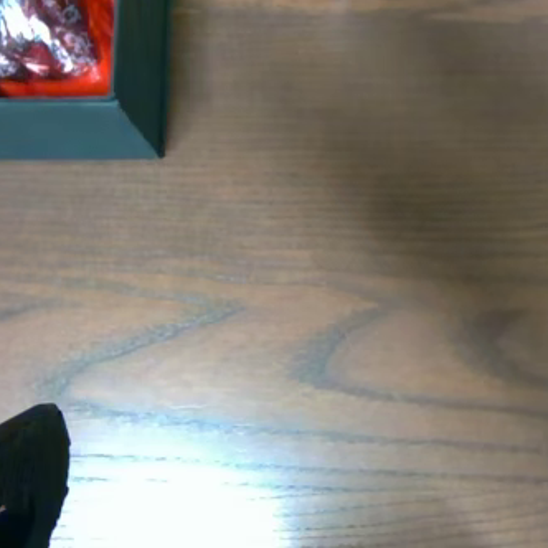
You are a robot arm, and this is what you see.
Query: wrist view, how much up or down to line the jaws with the red pouch at 45,42? (in millimeters) Roughly is fine. Leave out the unit. Use signs: + is up.
Result: +54
Query: From the camera, how far is the red pouch at 45,42? (in millimeters) Roughly is fine. Leave out the unit.
Result: 275
Query: Please give the horizontal and the vertical move that line up the jaws with the box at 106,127. (in millimeters) Roughly is fine. Leave out the unit. Count right and up as positive.
Result: [-105, +17]
Query: is the red pouch at 45,42 more right than the gripper fingers
Write 1 for yes and 0 for no.
Result: 0
